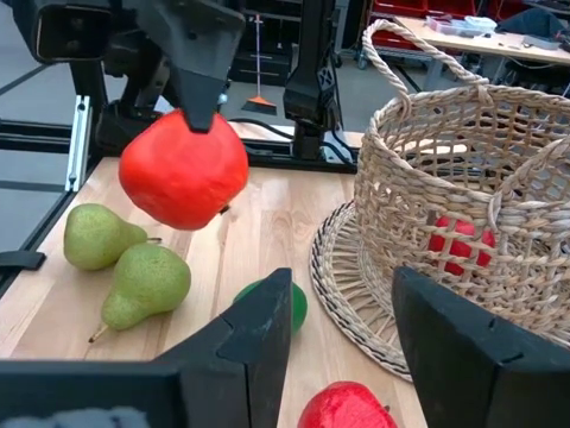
Check whether the end effector's approach axis comes within 4 centimetres of the apple at column 184, row 167. (yes/no) no
lateral delta fingertips to the basket at column 493, row 214
Answer in cm. Digits only. Positive means right. +14.2
Given the gripper's current pointing direction, how far ahead of the fingertips is the basket at column 493, row 214 in cm? Digits only. 19.4
